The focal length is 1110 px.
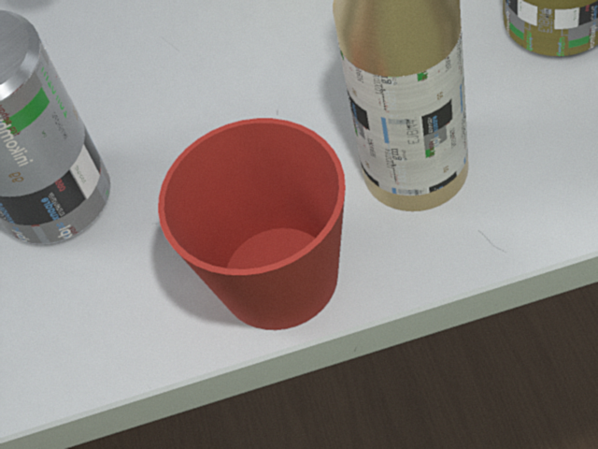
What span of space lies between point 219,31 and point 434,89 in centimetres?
21.3

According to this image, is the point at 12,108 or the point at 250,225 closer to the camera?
the point at 12,108

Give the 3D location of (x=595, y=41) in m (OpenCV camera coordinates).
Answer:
(0.166, -0.102, 0.617)

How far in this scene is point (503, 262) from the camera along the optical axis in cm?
56.0

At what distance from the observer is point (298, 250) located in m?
0.58

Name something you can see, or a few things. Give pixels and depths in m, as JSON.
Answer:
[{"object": "cup", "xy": [259, 218], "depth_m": 0.581}]

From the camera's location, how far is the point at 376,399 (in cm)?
124.4

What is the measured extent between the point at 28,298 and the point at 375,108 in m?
0.22

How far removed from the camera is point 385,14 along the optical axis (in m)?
0.47

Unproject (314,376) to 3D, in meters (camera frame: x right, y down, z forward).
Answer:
(0.018, 0.175, 1.272)

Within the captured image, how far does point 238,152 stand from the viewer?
547 mm

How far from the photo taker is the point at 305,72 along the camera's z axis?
65.1 centimetres

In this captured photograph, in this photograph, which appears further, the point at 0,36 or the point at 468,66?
the point at 468,66

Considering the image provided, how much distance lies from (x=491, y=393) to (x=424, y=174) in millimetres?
718

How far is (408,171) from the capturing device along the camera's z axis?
0.56m

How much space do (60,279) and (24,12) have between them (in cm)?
21.2

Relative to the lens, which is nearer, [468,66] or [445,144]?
[445,144]

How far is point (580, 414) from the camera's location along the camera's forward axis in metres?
1.20
